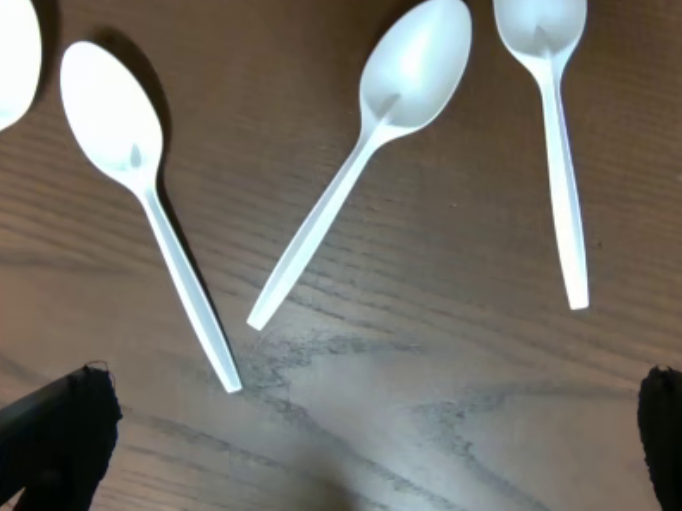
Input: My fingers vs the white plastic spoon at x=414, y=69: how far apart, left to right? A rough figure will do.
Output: Right by 2 centimeters
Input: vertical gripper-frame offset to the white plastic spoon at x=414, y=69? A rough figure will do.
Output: Up by 2 centimeters
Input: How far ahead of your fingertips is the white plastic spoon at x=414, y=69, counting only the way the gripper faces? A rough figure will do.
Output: 16 centimeters
